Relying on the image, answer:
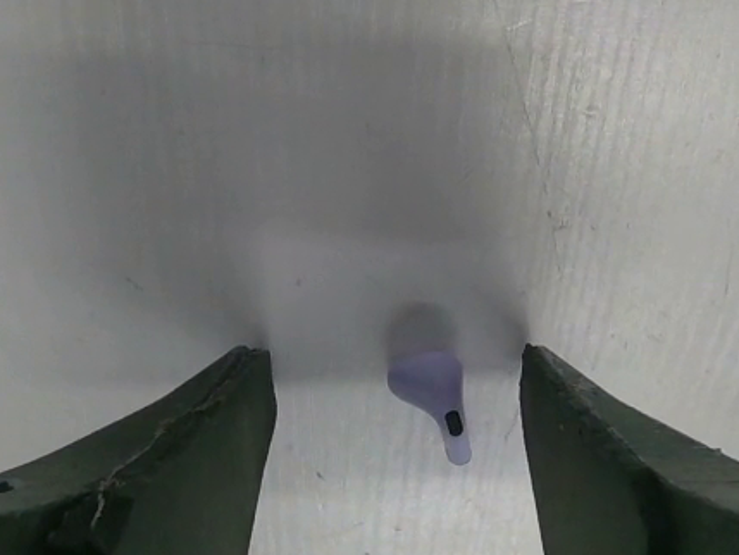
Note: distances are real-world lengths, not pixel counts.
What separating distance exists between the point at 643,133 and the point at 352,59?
5.9cm

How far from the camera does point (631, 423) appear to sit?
0.311 ft

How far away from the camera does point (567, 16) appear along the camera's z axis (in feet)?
0.402

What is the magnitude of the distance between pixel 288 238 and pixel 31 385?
68 mm

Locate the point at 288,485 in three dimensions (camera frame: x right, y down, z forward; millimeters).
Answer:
(-20, 50, 165)

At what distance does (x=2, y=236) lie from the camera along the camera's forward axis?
0.456ft

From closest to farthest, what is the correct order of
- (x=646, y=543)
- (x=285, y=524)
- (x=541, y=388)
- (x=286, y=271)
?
(x=646, y=543)
(x=541, y=388)
(x=286, y=271)
(x=285, y=524)

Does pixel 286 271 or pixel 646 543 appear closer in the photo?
pixel 646 543

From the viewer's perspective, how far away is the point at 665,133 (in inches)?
5.17

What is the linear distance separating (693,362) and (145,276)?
123 mm

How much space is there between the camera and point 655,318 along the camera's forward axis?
148mm

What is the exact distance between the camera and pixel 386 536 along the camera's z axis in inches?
6.77

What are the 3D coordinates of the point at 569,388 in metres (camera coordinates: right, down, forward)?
(0.033, 0.018, 0.111)

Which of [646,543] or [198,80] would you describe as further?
[198,80]

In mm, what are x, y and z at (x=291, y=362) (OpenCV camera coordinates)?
(-17, 19, 151)

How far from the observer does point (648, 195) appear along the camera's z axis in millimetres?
136

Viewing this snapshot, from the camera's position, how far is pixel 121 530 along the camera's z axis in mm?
72

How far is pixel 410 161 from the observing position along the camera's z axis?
13.3cm

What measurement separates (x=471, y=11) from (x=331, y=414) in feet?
0.300

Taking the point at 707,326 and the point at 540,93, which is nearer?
the point at 540,93

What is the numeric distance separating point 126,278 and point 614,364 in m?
0.109

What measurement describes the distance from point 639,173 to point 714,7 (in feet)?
0.108

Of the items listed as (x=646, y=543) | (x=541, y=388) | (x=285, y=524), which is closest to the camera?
(x=646, y=543)
